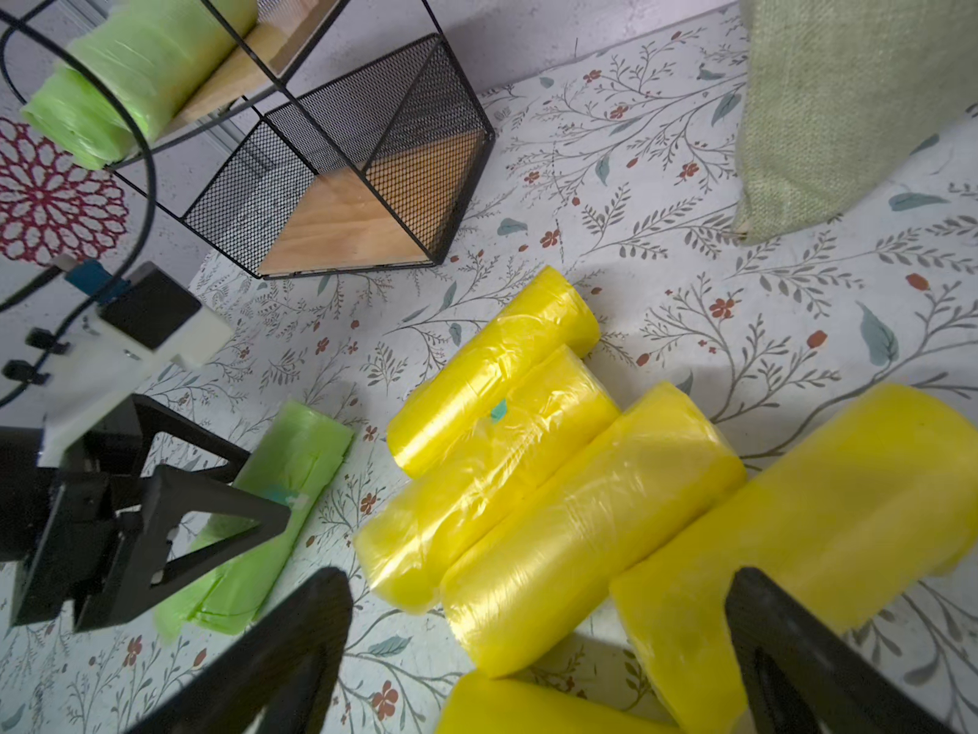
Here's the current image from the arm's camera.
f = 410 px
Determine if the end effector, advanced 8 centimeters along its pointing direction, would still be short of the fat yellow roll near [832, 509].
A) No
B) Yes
A)
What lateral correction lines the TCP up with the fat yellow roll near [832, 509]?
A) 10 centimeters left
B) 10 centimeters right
B)
